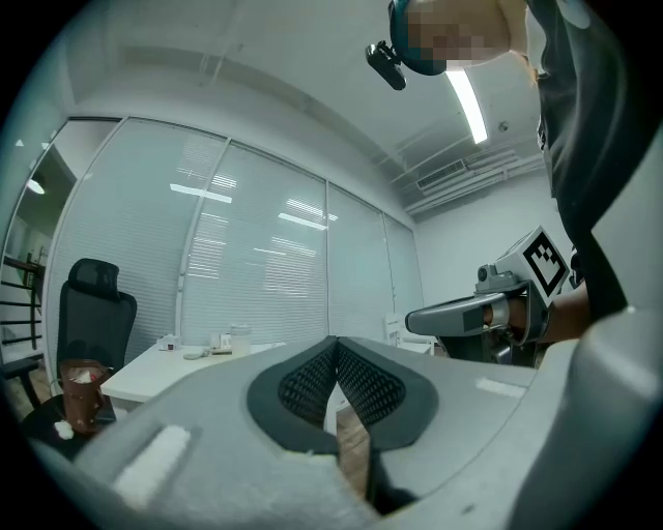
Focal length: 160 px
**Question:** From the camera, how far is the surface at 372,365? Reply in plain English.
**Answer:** The z-distance from the camera to the surface at 372,365 is 74 millimeters.

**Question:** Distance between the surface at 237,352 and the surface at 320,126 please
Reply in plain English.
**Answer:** The direct distance between the surface at 237,352 and the surface at 320,126 works out to 2691 millimeters.

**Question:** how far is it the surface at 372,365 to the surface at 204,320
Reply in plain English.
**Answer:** The direct distance between the surface at 372,365 and the surface at 204,320 works out to 1085 millimeters.

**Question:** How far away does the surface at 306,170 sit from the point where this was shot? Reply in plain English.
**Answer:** The depth at the surface at 306,170 is 1494 millimeters.

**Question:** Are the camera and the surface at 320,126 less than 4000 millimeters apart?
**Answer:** Yep

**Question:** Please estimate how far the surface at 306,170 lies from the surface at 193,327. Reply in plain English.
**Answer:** As the crow flies, the surface at 306,170 to the surface at 193,327 is 1666 millimeters.

